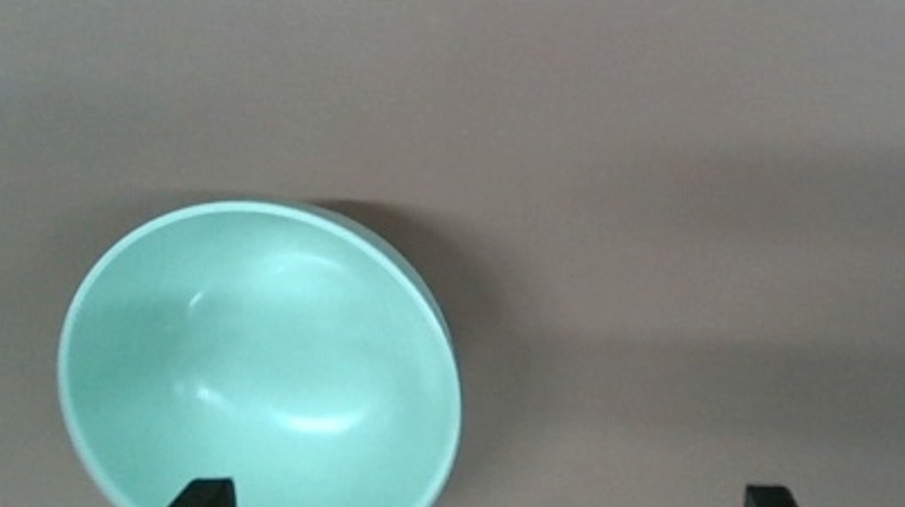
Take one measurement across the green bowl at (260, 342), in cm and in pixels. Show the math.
True span ~ 13.5 cm
Edge pixels: (61, 388), (456, 388)
Span in the image = 456 - 61 = 395 px
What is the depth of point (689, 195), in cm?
32.1
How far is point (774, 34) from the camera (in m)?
0.31
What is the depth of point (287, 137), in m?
0.32
